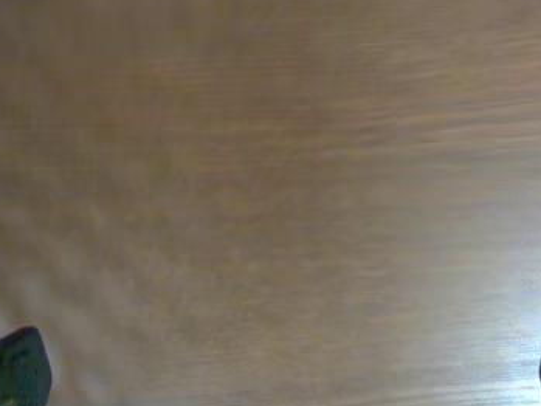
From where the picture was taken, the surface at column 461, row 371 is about 271 mm away.
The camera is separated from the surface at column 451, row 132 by 246 mm.
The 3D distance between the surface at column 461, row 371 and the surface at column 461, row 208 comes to 90 mm.
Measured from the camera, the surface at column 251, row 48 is 246 mm away.
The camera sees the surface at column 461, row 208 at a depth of 253 mm.
